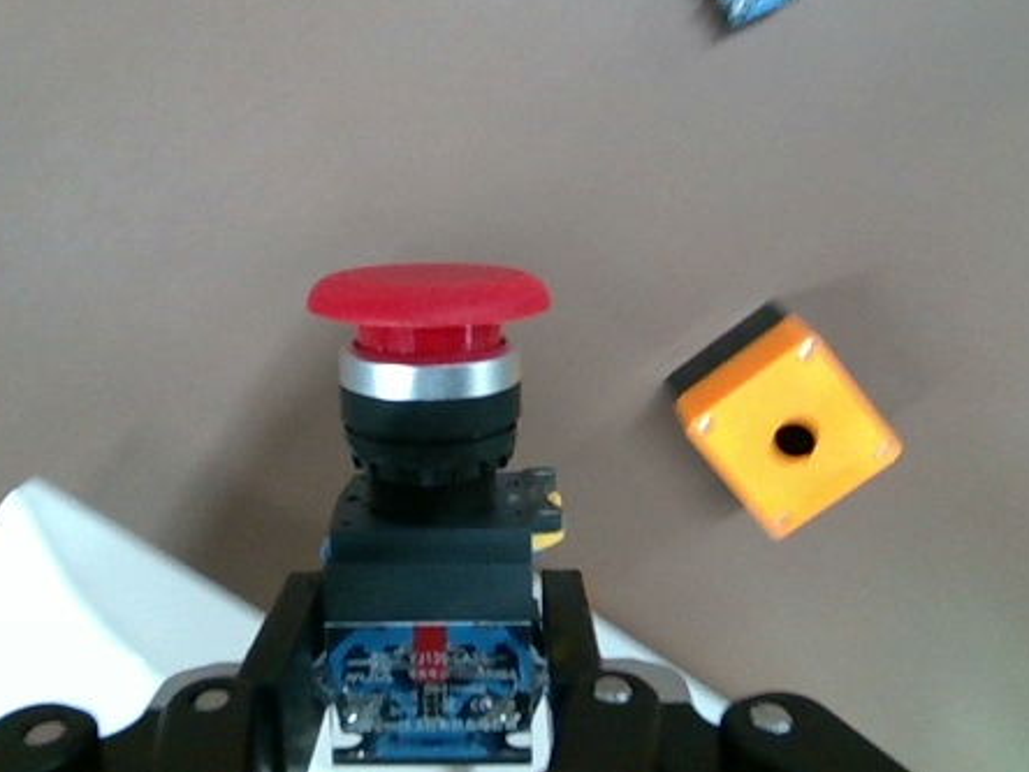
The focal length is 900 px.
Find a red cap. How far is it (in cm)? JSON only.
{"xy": [418, 311], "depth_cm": 14.0}
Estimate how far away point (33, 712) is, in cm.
11.0
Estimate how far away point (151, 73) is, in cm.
44.3
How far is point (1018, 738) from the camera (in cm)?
54.0
